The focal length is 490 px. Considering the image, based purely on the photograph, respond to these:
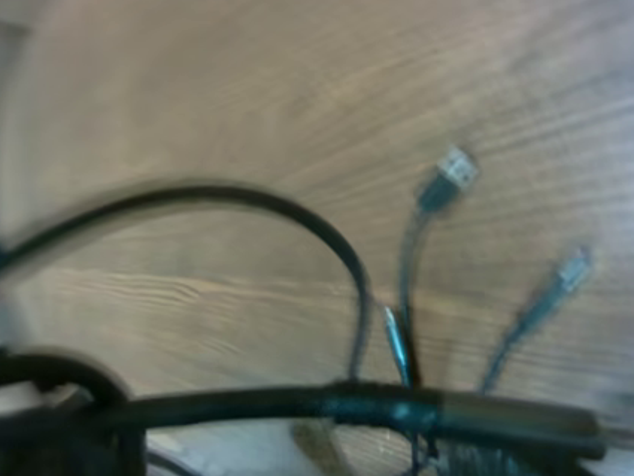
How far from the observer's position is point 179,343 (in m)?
0.45

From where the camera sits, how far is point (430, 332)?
0.26 metres

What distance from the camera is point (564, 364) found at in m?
0.21

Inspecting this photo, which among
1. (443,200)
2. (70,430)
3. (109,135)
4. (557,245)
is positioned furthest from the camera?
(109,135)

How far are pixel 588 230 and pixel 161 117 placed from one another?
1.227 ft

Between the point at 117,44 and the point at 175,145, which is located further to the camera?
the point at 117,44

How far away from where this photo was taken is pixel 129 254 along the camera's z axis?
51.7 centimetres

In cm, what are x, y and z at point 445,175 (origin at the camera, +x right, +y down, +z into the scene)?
(6.4, -3.2, 24.7)

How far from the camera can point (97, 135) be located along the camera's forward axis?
568mm

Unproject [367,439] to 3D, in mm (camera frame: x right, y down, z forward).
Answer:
(30, 120, 291)

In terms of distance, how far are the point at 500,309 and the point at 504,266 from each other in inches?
0.80

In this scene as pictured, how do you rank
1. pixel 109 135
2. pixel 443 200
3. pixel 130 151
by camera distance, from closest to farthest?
pixel 443 200 → pixel 130 151 → pixel 109 135

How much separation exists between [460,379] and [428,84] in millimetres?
151

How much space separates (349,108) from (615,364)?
185 mm

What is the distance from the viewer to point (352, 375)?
11.68 inches

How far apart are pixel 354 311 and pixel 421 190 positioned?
0.08m

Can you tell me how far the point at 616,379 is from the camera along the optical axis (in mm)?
198

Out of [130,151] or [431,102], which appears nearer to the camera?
[431,102]

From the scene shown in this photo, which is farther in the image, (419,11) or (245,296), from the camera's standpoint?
(245,296)

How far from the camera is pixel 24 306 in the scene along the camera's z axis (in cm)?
77.3

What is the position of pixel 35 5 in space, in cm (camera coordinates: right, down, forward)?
(-40.1, -33.1, 66.0)

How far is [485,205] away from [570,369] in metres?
0.08

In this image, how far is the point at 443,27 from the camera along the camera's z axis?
24.3 centimetres
